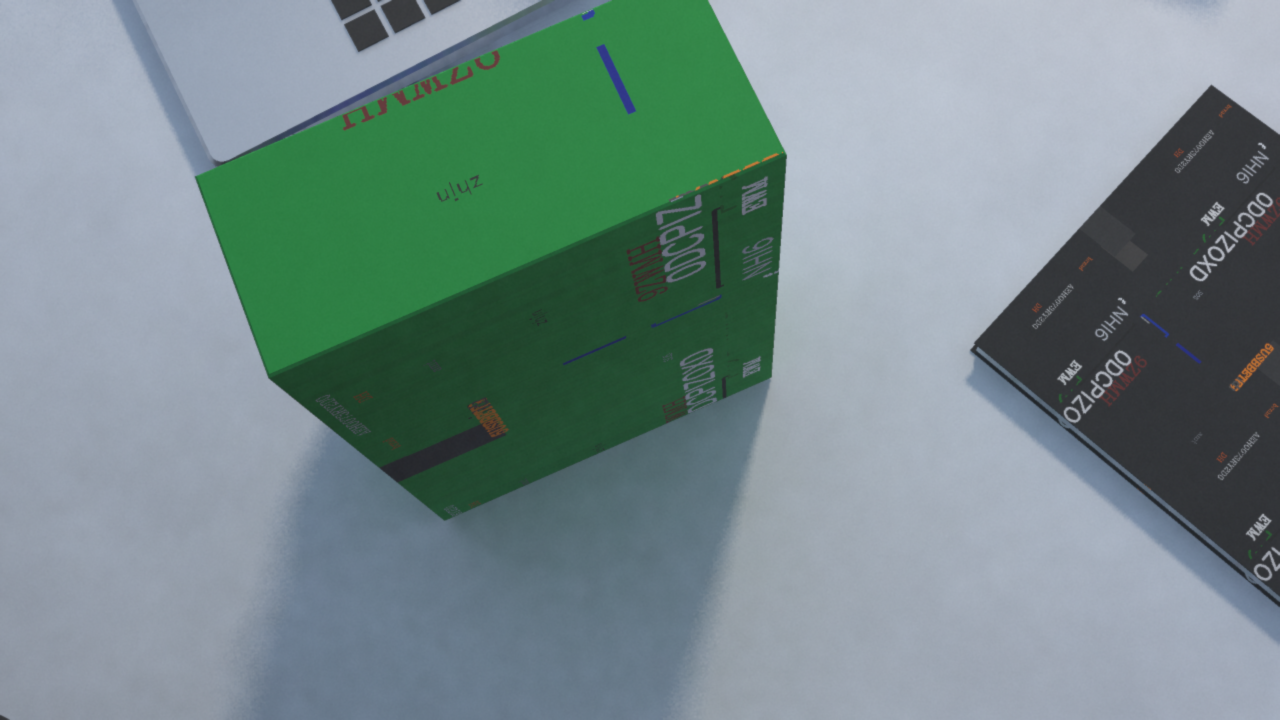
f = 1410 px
Query: how far away is the box located at x=518, y=251 from the camera in this shot
Give it in centimetres. Digits only.
Result: 38.3
Query: how far away is the spot at x=418, y=411 from the camera in this shot
Give it in centimetres. Digits only.
Result: 45.6
Query: how far away is the spot at x=168, y=15 from the camera in this shot
Give it in centimetres. Digits only.
Result: 66.6
Query: how far away is the spot at x=709, y=481 from the camera in this shot
Give it in centimetres. Digits only.
Result: 59.9
Query: how far away is the spot at x=1247, y=325 from the camera in this shot
Give it in centimetres. Digits only.
Result: 58.9
Query: how far away is the spot at x=618, y=100 from the camera in this shot
Give it in centimetres. Digits only.
Result: 39.3
Query: Tell me the distance from the viewpoint to the spot at x=983, y=635. Give it in centimetres. Digits only.
Result: 57.3
